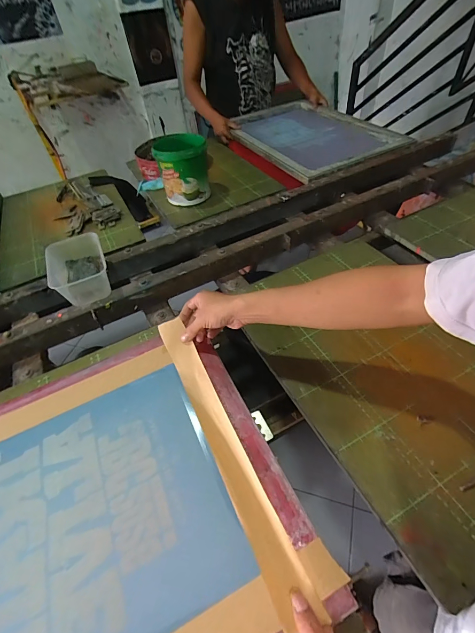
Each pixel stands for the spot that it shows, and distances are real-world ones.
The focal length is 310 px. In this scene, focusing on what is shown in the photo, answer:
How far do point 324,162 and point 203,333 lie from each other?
36.85 inches

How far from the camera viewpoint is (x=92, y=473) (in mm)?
456

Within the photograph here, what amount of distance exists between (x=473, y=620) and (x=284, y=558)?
211mm

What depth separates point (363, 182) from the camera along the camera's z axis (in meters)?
1.01

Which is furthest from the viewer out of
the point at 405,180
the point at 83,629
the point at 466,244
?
the point at 405,180

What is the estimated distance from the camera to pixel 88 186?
1.14 metres

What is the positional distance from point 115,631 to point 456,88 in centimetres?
225.4

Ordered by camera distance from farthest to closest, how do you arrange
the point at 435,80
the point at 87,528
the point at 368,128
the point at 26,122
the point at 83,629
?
the point at 26,122
the point at 435,80
the point at 368,128
the point at 87,528
the point at 83,629

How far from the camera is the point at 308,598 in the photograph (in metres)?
0.33

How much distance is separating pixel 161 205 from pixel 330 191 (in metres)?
0.54

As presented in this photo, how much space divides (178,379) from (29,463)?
250 millimetres

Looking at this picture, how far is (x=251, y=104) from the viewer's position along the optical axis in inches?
55.68

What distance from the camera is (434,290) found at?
0.35 m

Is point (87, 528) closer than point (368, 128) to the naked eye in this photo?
Yes

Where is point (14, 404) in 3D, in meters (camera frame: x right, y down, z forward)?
(-0.384, 0.152, 0.543)

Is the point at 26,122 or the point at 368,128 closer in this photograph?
the point at 368,128

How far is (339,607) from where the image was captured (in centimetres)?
33.3

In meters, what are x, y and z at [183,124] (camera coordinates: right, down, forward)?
(-0.416, -1.468, 2.404)

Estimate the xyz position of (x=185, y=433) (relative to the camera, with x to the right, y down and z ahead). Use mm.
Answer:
(-78, 178, 476)

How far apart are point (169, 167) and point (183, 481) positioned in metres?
0.82

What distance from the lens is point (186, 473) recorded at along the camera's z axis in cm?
44.0

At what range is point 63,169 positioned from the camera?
2.10 meters

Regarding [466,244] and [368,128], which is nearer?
[466,244]
